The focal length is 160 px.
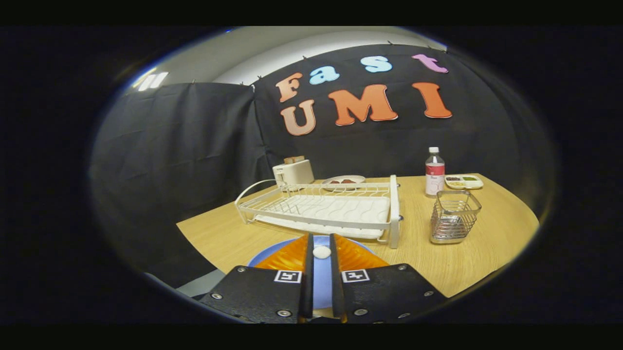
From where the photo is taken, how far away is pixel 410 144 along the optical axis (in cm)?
64.1

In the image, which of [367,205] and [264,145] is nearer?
[367,205]

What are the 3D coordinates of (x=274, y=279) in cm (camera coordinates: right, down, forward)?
(-2.1, 5.6, 6.3)

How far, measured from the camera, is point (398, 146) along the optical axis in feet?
2.207

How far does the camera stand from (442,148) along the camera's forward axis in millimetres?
558

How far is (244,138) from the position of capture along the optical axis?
1.036m

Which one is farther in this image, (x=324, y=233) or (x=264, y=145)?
(x=264, y=145)

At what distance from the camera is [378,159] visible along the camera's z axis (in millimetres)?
744

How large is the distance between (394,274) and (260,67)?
5.093 feet

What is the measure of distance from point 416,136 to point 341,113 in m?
0.408

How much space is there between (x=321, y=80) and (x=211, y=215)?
3.264ft

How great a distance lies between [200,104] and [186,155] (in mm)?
416

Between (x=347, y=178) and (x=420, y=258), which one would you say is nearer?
(x=420, y=258)

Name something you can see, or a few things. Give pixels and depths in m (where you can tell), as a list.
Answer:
- blue plate (321, 287)
- wire basket (454, 216)
- bottle (435, 172): 0.365 m
- spoon (320, 252)
- small food tray (464, 181)
- wooden table (467, 262)

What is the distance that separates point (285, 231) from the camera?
1.287 ft

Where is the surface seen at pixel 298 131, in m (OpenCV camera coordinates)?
(-0.115, -0.360, 0.943)

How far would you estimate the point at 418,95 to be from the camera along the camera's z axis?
532 millimetres

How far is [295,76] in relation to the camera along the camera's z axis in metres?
0.812
